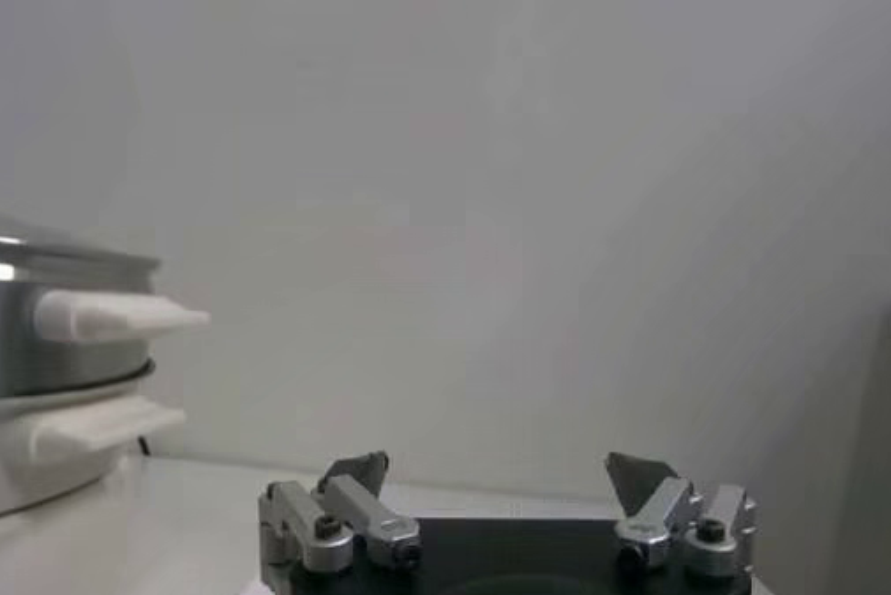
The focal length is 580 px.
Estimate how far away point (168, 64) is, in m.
0.638
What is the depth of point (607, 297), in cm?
67.3
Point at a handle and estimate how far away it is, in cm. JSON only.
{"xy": [80, 316], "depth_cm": 27.1}
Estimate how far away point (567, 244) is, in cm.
66.6
